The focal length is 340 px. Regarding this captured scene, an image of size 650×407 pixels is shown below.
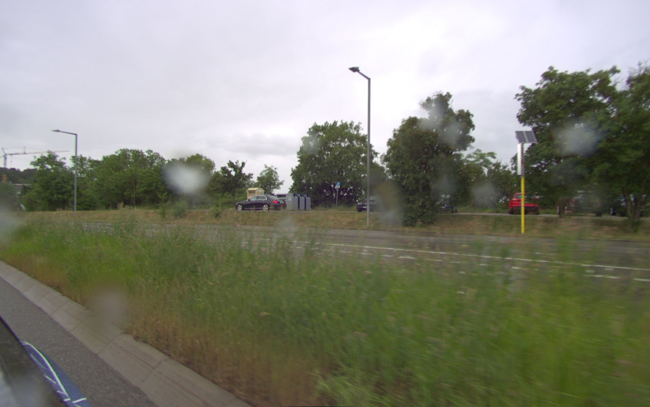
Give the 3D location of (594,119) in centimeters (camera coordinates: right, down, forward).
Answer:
(991, -291, 1219)

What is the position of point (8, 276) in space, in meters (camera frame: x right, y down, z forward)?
(-6.71, 1.55, 7.29)

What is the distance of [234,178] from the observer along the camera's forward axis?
35007 millimetres

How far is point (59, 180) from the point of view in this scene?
170 ft

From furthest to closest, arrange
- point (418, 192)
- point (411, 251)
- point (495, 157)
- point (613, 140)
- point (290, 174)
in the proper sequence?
point (290, 174) → point (495, 157) → point (418, 192) → point (613, 140) → point (411, 251)

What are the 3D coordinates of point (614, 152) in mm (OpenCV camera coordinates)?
(10508, -1730, 12055)

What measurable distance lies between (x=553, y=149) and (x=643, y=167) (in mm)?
3013

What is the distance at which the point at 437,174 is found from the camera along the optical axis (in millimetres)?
16847

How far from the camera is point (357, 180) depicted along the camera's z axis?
116 feet

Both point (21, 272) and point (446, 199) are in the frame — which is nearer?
point (21, 272)

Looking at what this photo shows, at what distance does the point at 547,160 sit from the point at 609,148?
6.62ft

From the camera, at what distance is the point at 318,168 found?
1419 inches

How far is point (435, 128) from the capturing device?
1725cm

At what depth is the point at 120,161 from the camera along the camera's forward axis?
2679 inches

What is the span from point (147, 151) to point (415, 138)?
71795mm

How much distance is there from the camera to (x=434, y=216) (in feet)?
57.1

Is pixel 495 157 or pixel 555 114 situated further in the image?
pixel 495 157

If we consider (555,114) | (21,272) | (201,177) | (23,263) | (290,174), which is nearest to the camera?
(21,272)

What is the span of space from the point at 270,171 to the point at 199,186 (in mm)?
8563

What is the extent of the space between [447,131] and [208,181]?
108ft

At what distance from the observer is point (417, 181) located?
1707 centimetres

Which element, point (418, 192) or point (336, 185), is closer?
point (418, 192)

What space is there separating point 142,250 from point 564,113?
52.0 ft
